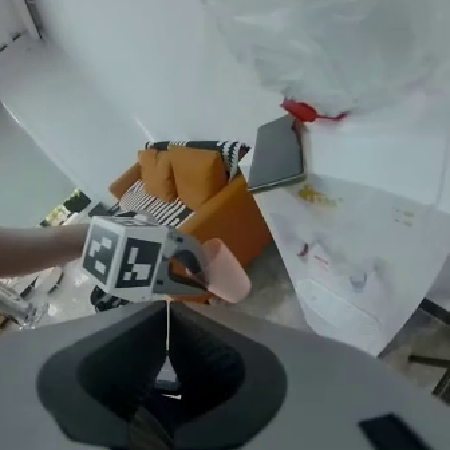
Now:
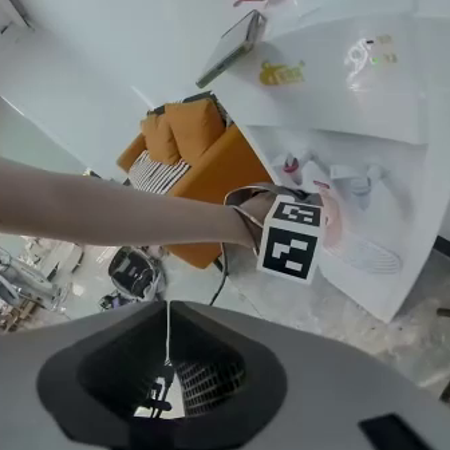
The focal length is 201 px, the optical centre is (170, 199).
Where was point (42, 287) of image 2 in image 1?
[16, 305]
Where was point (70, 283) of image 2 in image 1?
[46, 303]
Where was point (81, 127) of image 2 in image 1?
[77, 147]
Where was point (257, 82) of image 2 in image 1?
[295, 194]
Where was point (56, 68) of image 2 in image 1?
[62, 85]
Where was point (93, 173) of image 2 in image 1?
[82, 193]
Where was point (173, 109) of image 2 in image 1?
[177, 150]
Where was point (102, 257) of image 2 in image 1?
[81, 280]
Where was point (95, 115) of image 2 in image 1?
[93, 138]
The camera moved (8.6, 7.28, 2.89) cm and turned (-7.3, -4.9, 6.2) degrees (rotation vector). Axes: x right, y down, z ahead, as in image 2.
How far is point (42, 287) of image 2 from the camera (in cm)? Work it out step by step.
Match in image 1: (16, 305)
Lens distortion: too large to triangulate
Estimated depth ≈ 222.3 cm
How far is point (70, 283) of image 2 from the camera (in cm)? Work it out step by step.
Match in image 1: (46, 303)
Lens distortion: too large to triangulate
Estimated depth ≈ 249.5 cm
